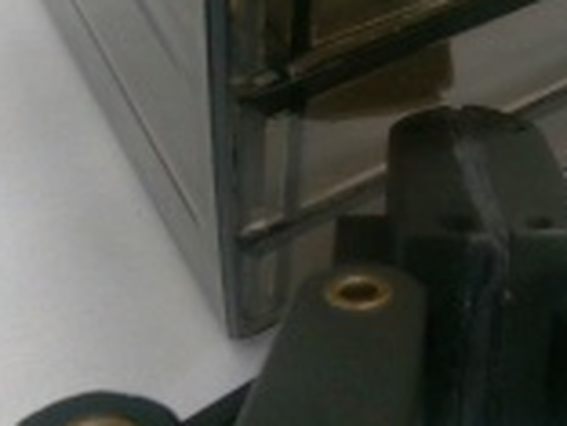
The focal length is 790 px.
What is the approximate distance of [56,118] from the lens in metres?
0.153

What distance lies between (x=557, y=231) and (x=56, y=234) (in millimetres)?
93

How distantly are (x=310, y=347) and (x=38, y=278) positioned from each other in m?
0.080

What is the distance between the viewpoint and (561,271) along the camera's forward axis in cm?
8.0

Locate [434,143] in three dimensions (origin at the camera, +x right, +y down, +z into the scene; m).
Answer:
(0.019, -0.009, 0.097)

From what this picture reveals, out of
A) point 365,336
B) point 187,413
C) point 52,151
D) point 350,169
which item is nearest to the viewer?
point 365,336

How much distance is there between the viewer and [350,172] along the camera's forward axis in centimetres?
9.6

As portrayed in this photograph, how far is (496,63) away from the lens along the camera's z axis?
0.305 ft

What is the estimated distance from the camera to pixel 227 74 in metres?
0.071

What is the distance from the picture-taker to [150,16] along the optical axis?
0.273 feet

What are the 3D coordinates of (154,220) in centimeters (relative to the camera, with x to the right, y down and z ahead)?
(-2.2, 0.1, 14.5)

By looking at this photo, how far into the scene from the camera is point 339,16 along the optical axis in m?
0.073

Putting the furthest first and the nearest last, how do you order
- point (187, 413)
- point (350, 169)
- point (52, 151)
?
point (52, 151), point (187, 413), point (350, 169)

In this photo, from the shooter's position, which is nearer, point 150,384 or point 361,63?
point 361,63

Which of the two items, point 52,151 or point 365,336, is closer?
point 365,336

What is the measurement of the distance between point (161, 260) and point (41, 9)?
0.059 metres

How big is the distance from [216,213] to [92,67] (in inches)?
2.21

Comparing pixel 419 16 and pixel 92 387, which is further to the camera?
pixel 92 387

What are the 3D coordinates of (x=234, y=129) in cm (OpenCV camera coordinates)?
(-0.4, -0.8, 7.9)

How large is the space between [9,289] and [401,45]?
3.40 inches

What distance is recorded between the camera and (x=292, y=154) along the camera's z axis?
3.36 inches

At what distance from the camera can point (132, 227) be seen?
14.4cm
